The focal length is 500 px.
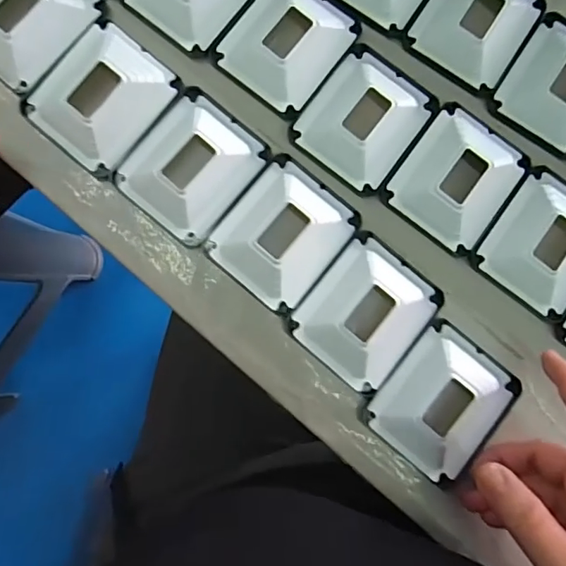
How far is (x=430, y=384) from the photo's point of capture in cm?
30.2

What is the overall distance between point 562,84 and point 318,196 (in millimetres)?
168

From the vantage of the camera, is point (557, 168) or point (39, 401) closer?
point (557, 168)

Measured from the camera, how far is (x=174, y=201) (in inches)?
11.35

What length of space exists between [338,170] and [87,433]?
3.389ft

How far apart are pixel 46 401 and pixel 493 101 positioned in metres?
1.070

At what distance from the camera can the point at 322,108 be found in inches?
11.99

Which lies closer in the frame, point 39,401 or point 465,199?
point 465,199

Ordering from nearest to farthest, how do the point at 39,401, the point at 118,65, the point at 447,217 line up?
1. the point at 118,65
2. the point at 447,217
3. the point at 39,401

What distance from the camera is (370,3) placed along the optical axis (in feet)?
1.004

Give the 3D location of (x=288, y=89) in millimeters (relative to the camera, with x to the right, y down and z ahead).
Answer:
(3, -119, 300)

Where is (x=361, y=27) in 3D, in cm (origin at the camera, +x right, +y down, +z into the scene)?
(5.0, -16.4, 31.0)

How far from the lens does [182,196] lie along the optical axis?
28.6cm

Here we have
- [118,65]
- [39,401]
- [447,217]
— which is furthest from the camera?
[39,401]

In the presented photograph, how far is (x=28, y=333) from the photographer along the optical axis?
0.836 m

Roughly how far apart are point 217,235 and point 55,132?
116mm

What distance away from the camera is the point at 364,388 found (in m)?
0.303

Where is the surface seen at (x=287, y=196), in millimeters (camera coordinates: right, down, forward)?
(2, -52, 293)

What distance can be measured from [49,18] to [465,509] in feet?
1.258

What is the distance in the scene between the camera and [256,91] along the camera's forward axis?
30.3 cm

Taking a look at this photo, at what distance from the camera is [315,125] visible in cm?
30.4

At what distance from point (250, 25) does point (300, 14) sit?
3.2 centimetres
